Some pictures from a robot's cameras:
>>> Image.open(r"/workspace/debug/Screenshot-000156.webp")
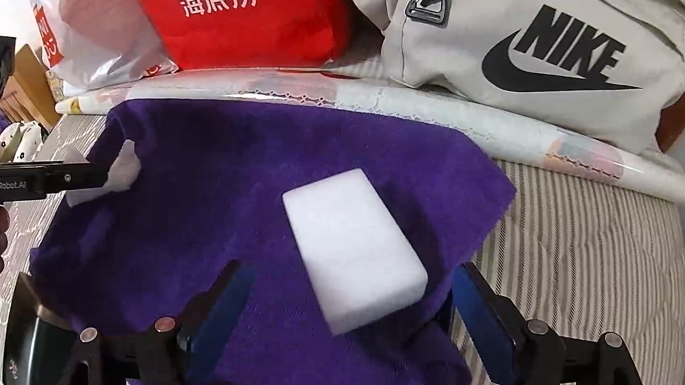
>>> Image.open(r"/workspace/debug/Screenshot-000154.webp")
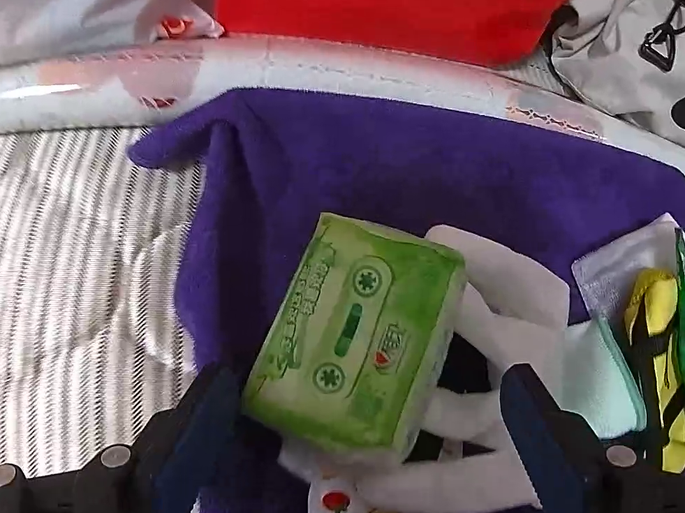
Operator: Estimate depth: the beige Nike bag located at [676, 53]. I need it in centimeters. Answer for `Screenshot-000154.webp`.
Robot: 24.3 cm
